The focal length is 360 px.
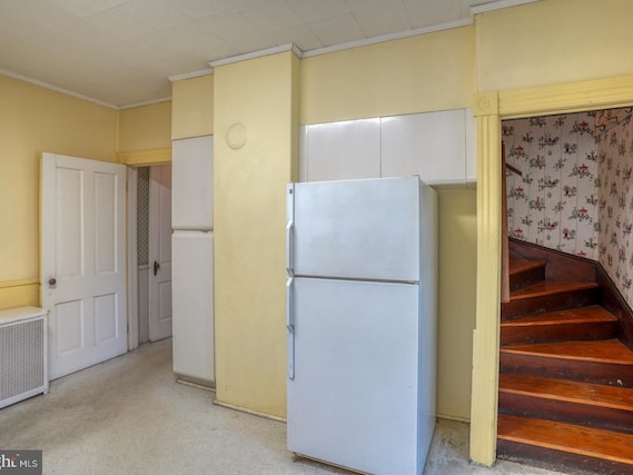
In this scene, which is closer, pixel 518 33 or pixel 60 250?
pixel 518 33

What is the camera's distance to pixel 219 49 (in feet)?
8.49

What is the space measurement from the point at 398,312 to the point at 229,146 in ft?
5.84

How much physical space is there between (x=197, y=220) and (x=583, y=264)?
352cm

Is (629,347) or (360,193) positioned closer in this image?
(360,193)

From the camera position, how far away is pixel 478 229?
2.01 metres

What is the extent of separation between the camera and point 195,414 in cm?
265

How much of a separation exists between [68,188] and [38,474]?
90.9 inches

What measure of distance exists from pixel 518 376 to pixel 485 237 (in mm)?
1201

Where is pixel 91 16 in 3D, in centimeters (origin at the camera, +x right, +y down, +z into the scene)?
(-135, -133, 217)

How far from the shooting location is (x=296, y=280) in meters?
2.07

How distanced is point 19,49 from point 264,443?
3.23 m

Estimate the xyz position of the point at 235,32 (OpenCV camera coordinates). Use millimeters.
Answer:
(-531, -1341, 2356)

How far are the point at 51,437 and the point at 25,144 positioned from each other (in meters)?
2.39

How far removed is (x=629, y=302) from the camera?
2.56m

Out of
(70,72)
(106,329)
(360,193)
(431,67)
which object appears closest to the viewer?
(360,193)

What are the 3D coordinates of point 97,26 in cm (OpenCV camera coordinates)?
(-138, -134, 228)

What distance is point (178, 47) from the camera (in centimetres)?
256

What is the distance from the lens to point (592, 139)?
329cm

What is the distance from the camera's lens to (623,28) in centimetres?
175

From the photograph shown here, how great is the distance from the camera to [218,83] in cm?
279

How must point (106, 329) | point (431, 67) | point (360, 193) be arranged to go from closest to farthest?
point (360, 193)
point (431, 67)
point (106, 329)

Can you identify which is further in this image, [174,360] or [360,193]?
[174,360]
